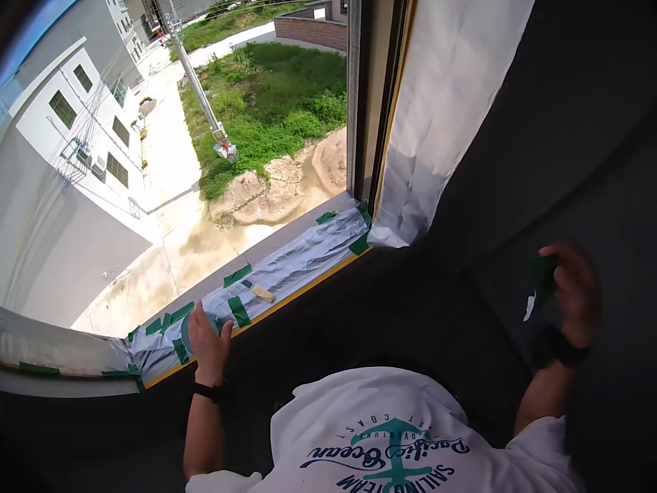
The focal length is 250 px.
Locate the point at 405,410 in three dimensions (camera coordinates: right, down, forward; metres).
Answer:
(0.107, 0.242, 0.302)

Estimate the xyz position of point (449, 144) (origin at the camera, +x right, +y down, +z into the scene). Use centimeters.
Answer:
(14.1, -12.2, 25.8)

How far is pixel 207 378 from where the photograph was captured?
401 mm

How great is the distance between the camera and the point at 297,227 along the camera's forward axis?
76.5 cm

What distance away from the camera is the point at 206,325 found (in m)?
0.456

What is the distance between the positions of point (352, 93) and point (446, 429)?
0.600 meters

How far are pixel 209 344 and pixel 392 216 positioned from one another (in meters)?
0.489

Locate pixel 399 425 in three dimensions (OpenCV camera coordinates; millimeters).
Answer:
(89, 240, 266)

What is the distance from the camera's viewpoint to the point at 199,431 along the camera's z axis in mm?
320

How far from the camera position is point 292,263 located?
2.280ft

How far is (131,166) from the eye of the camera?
27.940 ft

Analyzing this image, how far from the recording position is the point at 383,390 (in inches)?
14.22

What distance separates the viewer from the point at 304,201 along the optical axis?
25.966ft

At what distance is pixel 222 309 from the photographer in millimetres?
650
